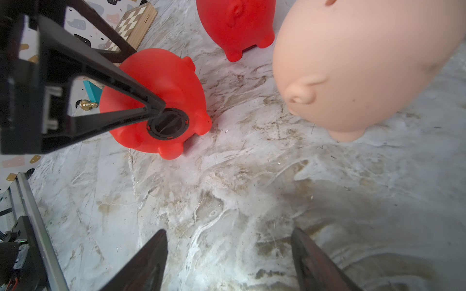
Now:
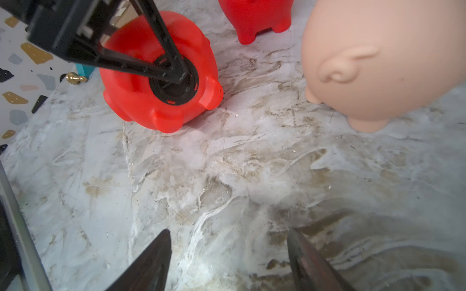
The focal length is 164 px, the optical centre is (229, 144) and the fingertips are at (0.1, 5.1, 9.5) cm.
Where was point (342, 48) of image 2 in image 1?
[299, 75]
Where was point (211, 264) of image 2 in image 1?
[206, 275]
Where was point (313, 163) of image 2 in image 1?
[296, 174]
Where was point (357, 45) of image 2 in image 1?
[309, 74]
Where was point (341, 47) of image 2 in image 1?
[298, 74]
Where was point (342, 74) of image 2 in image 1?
[301, 98]
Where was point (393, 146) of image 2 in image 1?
[371, 154]
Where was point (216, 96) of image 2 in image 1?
[206, 125]
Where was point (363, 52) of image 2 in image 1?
[313, 80]
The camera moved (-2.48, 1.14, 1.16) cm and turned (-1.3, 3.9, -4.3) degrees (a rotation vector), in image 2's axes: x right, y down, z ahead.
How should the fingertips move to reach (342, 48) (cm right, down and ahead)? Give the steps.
Match in image 1: (299, 75)
Lens distortion: small
Without the rotation = (299, 75) rotated by (1.3, -3.9, 4.3) degrees = (292, 77)
Parallax in x = 292 - 342 = -50 px
Pixels from centre = 292 - 229 = 63 px
Depth = (focal length · move right - pixels from centre · move ahead) / parallax = (164 · (-2.48) - 63 · 1.16) / (-50) = (-406.72 - 73.08) / (-50) = -479.8 / (-50) = 9.6 cm
Right of the camera ≈ 6.7 cm
Down from the camera ≈ -5.3 cm
Offset = (right, down, depth) - fingertips = (6.7, -5.3, 9.6) - (0.1, 5.1, 9.5) = (6.6, -10.4, 0.1) cm
Between the fingers? no
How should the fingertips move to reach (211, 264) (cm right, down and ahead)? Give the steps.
Match in image 1: (206, 275)
Lens distortion: small
Without the rotation = (206, 275) rotated by (1.3, -3.9, 4.3) degrees = (185, 268)
Parallax in x = 185 - 211 = -26 px
Pixels from centre = 185 - 229 = -44 px
Depth = (focal length · move right - pixels from centre · move ahead) / parallax = (164 · (-2.48) - (-44) · 1.16) / (-26) = (-406.72 - (-51.04)) / (-26) = -355.68 / (-26) = 13.7 cm
Right of the camera ≈ -1.6 cm
Down from the camera ≈ 9.4 cm
Offset = (right, down, depth) - fingertips = (-1.6, 9.4, 13.7) - (0.1, 5.1, 9.5) = (-1.7, 4.3, 4.2) cm
Between the fingers? no
